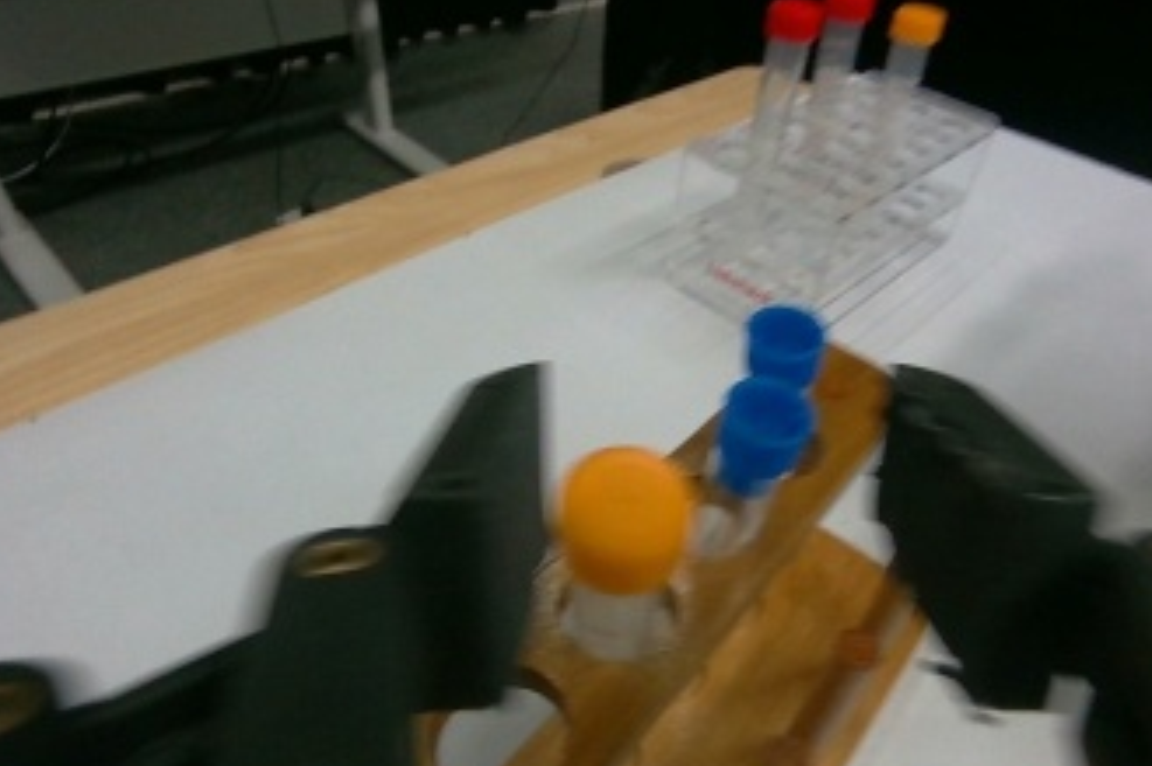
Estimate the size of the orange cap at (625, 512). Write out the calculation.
Real size ~ 2.1 cm
Endpoints: (625, 449), (625, 592)
Size in the image = 592 - 449 = 143 px
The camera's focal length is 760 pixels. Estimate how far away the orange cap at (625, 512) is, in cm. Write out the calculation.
Distance = focal length * real size / size in the image = 760 * 2.1 / 143 = 11.2 cm
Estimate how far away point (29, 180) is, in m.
1.520
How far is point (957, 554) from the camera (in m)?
0.078
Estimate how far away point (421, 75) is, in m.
2.139
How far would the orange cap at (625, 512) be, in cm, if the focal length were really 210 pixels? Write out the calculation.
Distance = focal length * real size / size in the image = 210 * 2.1 / 143 = 3.1 cm
